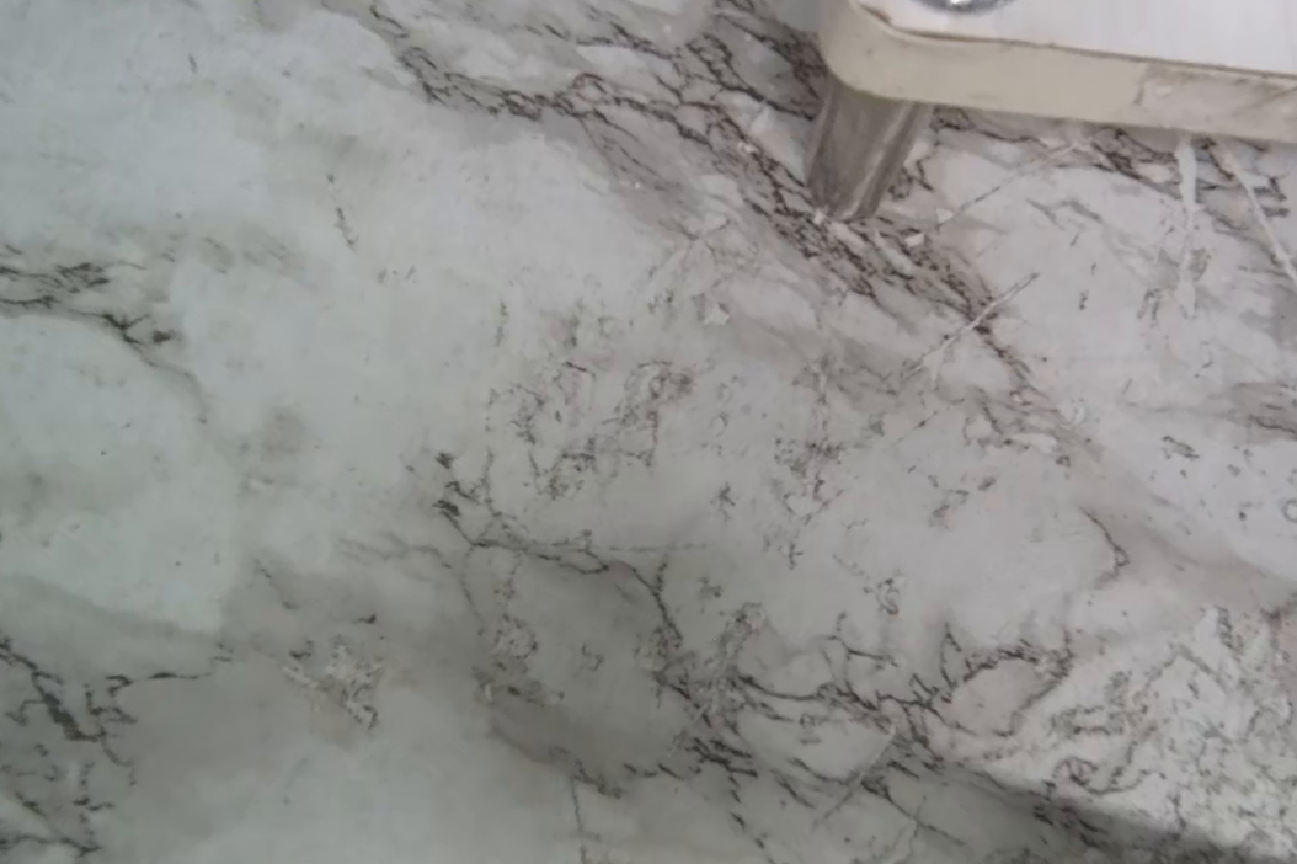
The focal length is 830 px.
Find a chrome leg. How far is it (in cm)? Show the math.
Pixel: (868, 131)
Edge pixels: (813, 140), (902, 167)
Size in the image = sqrt((902 - 813)**2 + (167 - 140)**2) = 93 px
True size ~ 2.0 cm
Depth = focal length * true size / size in the image = 830 * 2.0 / 93 = 17.8 cm
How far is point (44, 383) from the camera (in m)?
0.170
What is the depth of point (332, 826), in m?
0.161
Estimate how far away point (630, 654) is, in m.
0.173
